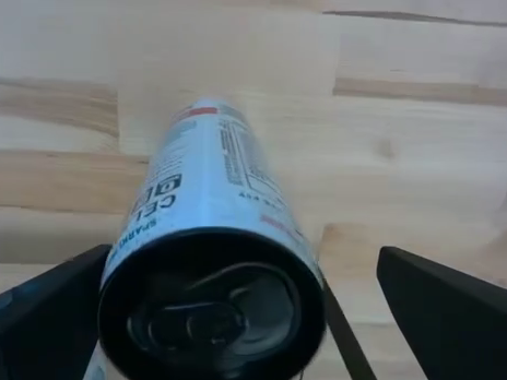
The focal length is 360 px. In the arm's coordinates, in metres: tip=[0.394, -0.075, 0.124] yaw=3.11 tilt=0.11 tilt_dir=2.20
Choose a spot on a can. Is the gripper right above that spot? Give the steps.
Can: at (213, 250)
Spot straight below the gripper: (248, 260)
Gap right in the picture: about -0.012 m
Gap up in the picture: about 0.022 m
Picture right, in the arm's axes = (cos(yaw), sin(yaw)) = (cos(3.11), sin(3.11)) = (-1.000, 0.032)
Picture up, in the arm's axes = (-sin(yaw), cos(yaw)) = (-0.032, -1.000)
Move = gap right * picture right + gap up * picture up = -0.012 * (-1.000, 0.032) + 0.022 * (-0.032, -1.000) = (0.011, -0.022) m
New position = tip + move = (0.394, -0.075) + (0.011, -0.022) = (0.405, -0.097) m
Distance to move = sqrt(0.011^2 + (-0.022)^2) = 0.025 m
Lined up (within 0.02 m)? 0.025 >= 0.02, so no
